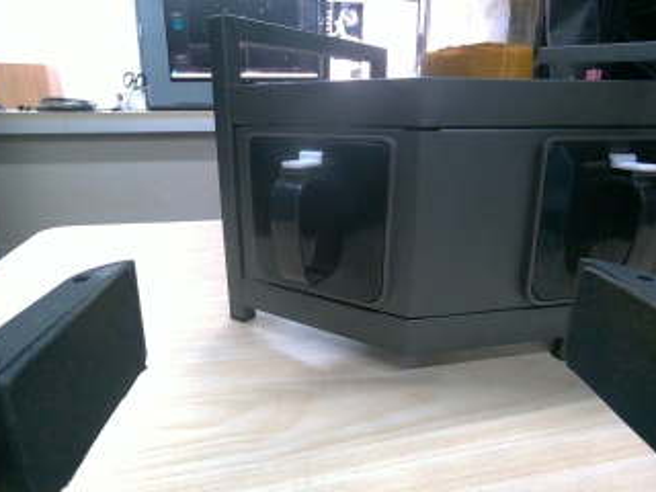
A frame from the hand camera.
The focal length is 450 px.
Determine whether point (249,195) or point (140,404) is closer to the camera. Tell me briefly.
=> Should be point (140,404).
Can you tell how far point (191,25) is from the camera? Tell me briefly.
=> That's 1705 mm.
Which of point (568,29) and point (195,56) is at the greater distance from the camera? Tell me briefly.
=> Farther: point (195,56)
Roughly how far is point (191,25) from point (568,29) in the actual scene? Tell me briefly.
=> ~1328 mm
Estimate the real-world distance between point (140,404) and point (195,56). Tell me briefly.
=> Around 1829 mm.
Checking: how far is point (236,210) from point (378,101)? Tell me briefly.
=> It comes to 84 mm.
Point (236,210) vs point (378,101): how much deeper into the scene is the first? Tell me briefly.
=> By about 44 mm.
